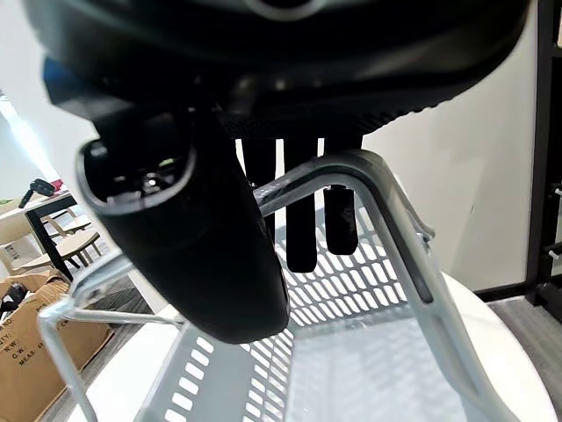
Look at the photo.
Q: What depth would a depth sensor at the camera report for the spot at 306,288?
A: 39.2 centimeters
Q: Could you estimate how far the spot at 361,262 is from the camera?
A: 36.5 centimeters
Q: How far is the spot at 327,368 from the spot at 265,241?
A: 35.1 centimeters
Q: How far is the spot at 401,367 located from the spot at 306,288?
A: 15.1 centimeters
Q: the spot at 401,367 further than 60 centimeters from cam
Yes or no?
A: no
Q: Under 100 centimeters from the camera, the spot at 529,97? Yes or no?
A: yes
